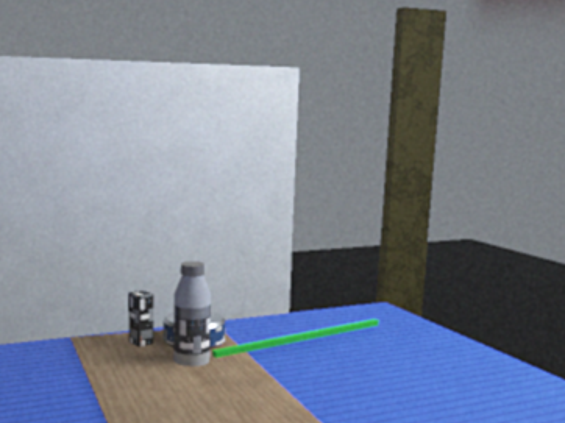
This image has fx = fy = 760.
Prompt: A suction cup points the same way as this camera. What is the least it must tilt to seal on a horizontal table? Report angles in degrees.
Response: 81°

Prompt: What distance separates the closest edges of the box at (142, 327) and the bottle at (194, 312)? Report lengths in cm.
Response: 5.8 centimeters

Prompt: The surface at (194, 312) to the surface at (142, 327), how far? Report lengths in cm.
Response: 11.1 centimeters

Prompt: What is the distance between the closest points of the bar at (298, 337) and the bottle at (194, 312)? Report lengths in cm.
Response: 0.8 centimeters

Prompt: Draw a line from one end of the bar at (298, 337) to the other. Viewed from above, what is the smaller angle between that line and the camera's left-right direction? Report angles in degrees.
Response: 37°

